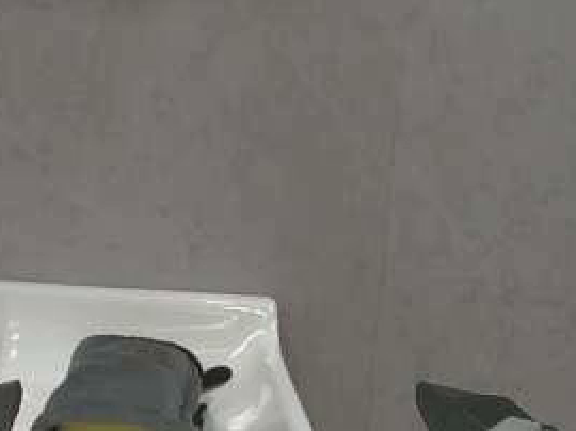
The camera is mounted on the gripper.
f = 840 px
Check whether the distance from the camera to the towel at pixel column 122, row 385 exceeds 80 centimetres. No
Say whether pixel column 30, row 35 is located less than 32 centimetres from the camera that shot this. No
Is it more than 30 centimetres from the camera to pixel column 203, row 246? Yes
Depth to pixel column 515, row 321, please. ~73.7 centimetres
What's the range from the camera to pixel column 370, row 225? ~71.0 centimetres
Find the depth of pixel column 22, row 94. ~65.5 centimetres
Quick one: depth of pixel column 468, row 227? ~72.0 centimetres
